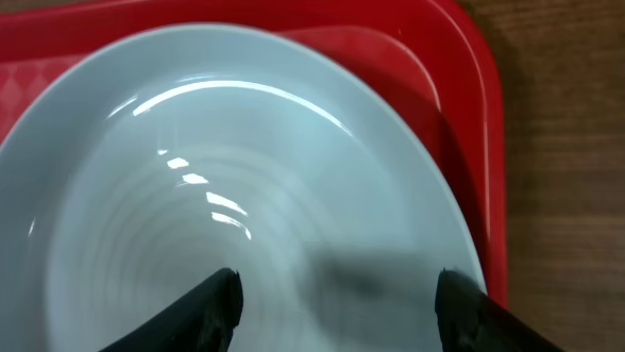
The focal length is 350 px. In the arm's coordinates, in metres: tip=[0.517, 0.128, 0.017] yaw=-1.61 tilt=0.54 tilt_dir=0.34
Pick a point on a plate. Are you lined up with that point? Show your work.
Plate: pixel (234, 193)
Where the gripper would land: (346, 272)
Gap right in the picture: about -0.041 m
Gap up in the picture: about 0.024 m
Picture right, in the arm's axes = (cos(yaw), sin(yaw)) = (cos(-1.61), sin(-1.61)) = (-0.039, -0.999)
Picture up, in the arm's axes = (-sin(yaw), cos(yaw)) = (0.999, -0.039)
Move = gap right * picture right + gap up * picture up = -0.041 * (-0.039, -0.999) + 0.024 * (0.999, -0.039) = (0.026, 0.040) m
Target = tip + move = (0.517, 0.128) + (0.026, 0.040) = (0.543, 0.168) m
Length of the move = sqrt(0.026^2 + 0.040^2) = 0.048 m
Lined up (within 0.02 m)? 0.048 >= 0.02, so no
